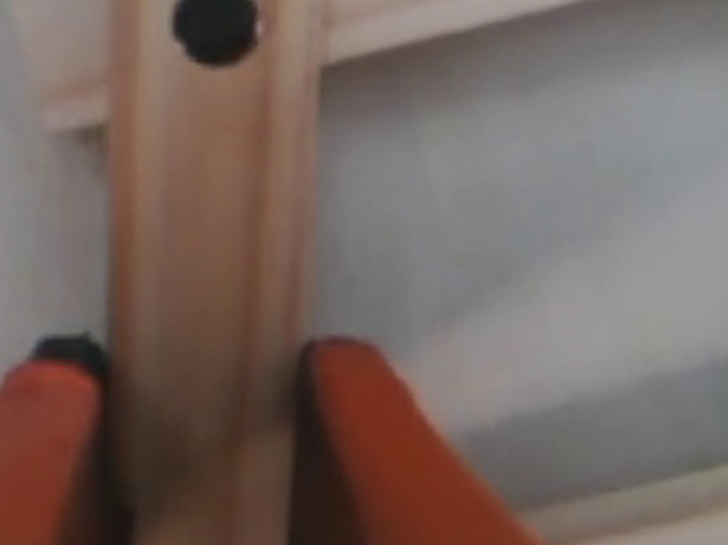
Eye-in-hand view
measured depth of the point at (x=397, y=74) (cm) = 13
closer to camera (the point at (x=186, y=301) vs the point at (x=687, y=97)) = point at (x=186, y=301)
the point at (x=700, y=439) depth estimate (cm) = 15
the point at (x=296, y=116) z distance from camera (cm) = 10
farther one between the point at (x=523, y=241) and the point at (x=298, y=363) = point at (x=523, y=241)
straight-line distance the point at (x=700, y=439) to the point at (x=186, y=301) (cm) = 7
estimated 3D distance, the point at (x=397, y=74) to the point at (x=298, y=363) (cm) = 3
